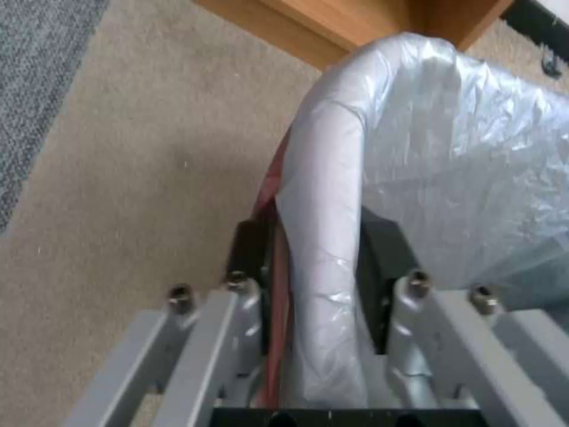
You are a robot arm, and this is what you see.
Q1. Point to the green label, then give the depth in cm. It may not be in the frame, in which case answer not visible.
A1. not visible

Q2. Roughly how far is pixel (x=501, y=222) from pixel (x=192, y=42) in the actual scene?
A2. 37.2cm

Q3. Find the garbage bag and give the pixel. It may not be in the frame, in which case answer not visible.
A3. (x=415, y=148)

